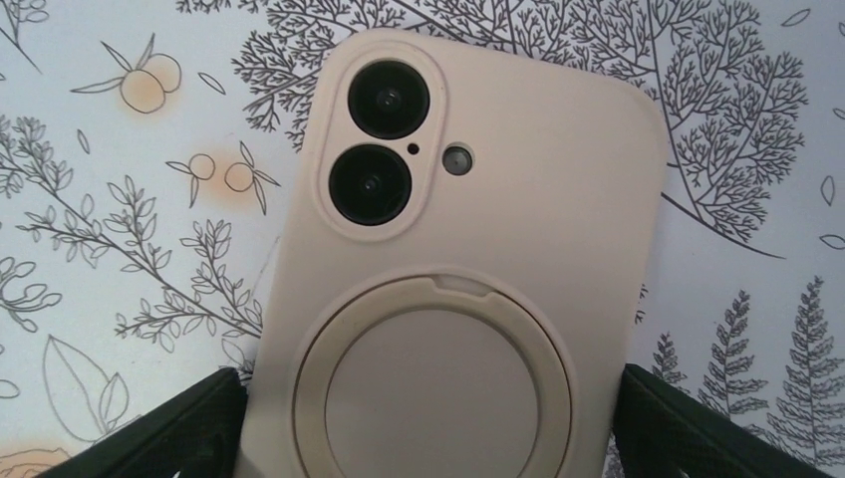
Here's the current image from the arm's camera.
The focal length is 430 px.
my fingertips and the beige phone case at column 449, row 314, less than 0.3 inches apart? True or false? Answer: false
